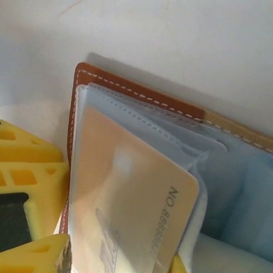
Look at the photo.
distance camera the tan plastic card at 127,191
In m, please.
0.09 m.
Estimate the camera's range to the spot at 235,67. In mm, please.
77 mm.
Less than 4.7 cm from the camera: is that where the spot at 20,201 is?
Nope.
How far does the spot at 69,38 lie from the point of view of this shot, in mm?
123 mm.
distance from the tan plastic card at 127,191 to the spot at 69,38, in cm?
8 cm.
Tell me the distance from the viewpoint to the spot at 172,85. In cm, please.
9 cm.
